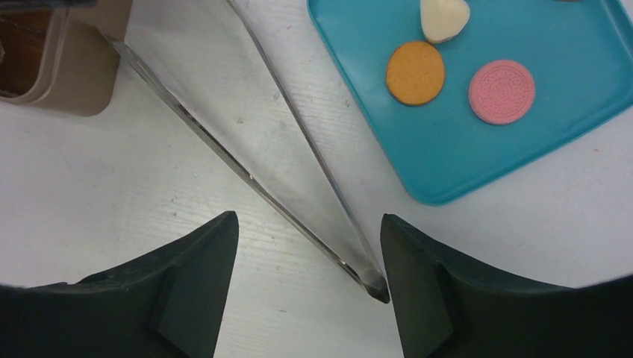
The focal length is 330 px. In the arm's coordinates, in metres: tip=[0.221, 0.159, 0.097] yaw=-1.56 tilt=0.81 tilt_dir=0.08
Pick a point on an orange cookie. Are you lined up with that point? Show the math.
Orange cookie: at (416, 74)
Spot straight below the gripper: (318, 195)
Error right in the picture ~ 0.068 m
Error up in the picture ~ 0.087 m
Picture right, in the arm's axes = (cos(yaw), sin(yaw)) = (cos(-1.56), sin(-1.56)) = (0.011, -1.000)
Picture up, in the arm's axes = (-sin(yaw), cos(yaw)) = (1.000, 0.011)
Move = error right * picture right + error up * picture up = 0.068 * (0.011, -1.000) + 0.087 * (1.000, 0.011) = (0.088, -0.067) m
Goal = tip + move = (0.221, 0.159) + (0.088, -0.067) = (0.309, 0.092) m
Distance to move = sqrt(0.088**2 + (-0.067)**2) = 0.111 m
Lined up (within 0.02 m)? 0.111 >= 0.02, so no
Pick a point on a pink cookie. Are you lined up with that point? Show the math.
Pink cookie: at (501, 91)
Spot straight below the gripper: (318, 195)
Error right in the picture ~ 0.128 m
Error up in the picture ~ 0.076 m
Picture right, in the arm's axes = (cos(yaw), sin(yaw)) = (cos(-1.56), sin(-1.56)) = (0.011, -1.000)
Picture up, in the arm's axes = (-sin(yaw), cos(yaw)) = (1.000, 0.011)
Move = error right * picture right + error up * picture up = 0.128 * (0.011, -1.000) + 0.076 * (1.000, 0.011) = (0.077, -0.127) m
Goal = tip + move = (0.221, 0.159) + (0.077, -0.127) = (0.298, 0.032) m
Distance to move = sqrt(0.077**2 + (-0.127)**2) = 0.149 m
Lined up (within 0.02 m)? 0.149 >= 0.02, so no
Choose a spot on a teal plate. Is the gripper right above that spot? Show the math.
Teal plate: at (568, 39)
Spot straight below the gripper: (318, 195)
Error right in the picture ~ 0.176 m
Error up in the picture ~ 0.113 m
Picture right, in the arm's axes = (cos(yaw), sin(yaw)) = (cos(-1.56), sin(-1.56)) = (0.011, -1.000)
Picture up, in the arm's axes = (-sin(yaw), cos(yaw)) = (1.000, 0.011)
Move = error right * picture right + error up * picture up = 0.176 * (0.011, -1.000) + 0.113 * (1.000, 0.011) = (0.115, -0.175) m
Goal = tip + move = (0.221, 0.159) + (0.115, -0.175) = (0.336, -0.016) m
Distance to move = sqrt(0.115**2 + (-0.175)**2) = 0.209 m
Lined up (within 0.02 m)? 0.209 >= 0.02, so no
